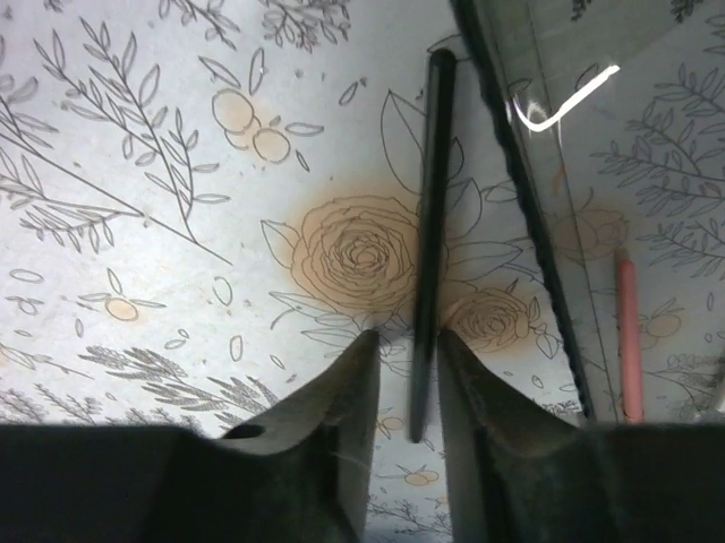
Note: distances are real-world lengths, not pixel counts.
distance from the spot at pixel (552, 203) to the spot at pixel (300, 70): 6.4 cm
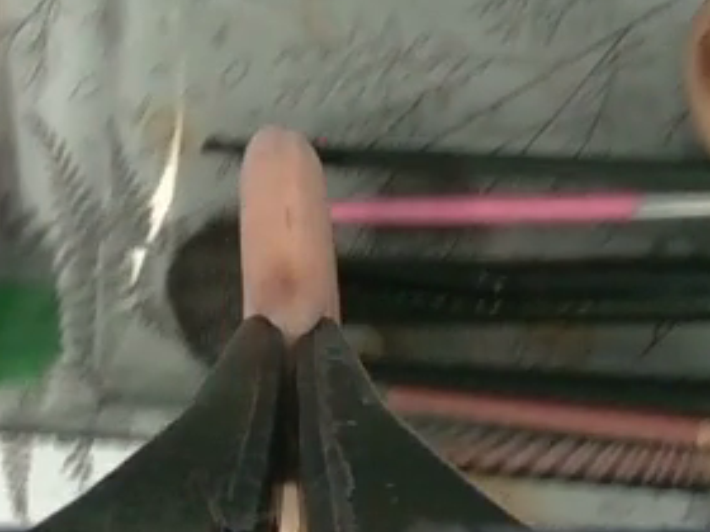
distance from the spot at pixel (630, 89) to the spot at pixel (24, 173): 16.0 cm
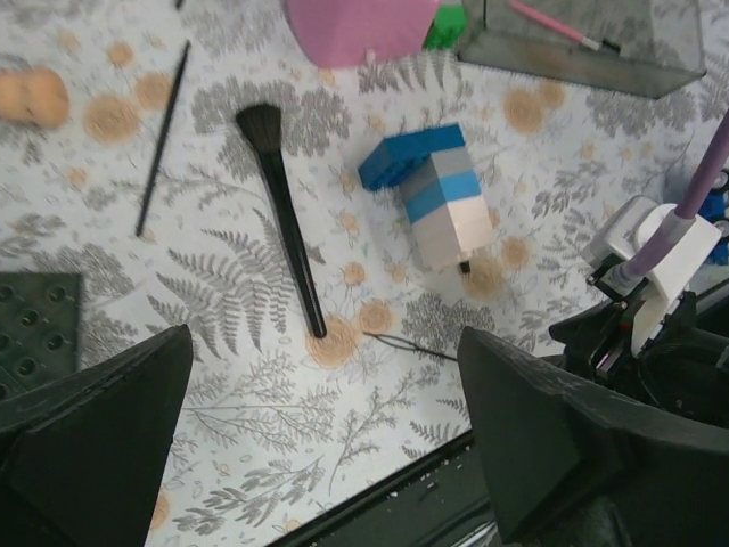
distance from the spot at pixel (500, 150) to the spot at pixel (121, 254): 34.1 cm
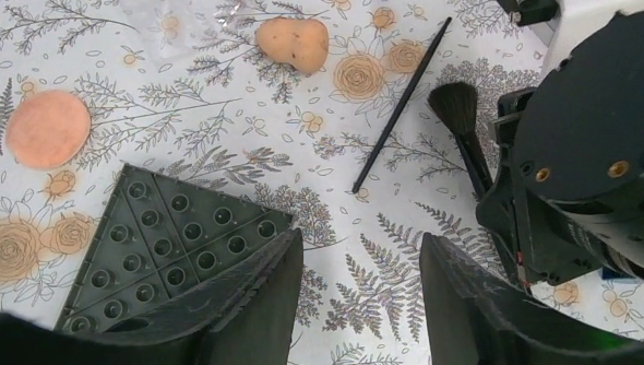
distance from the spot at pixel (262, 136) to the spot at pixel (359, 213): 9.4 cm
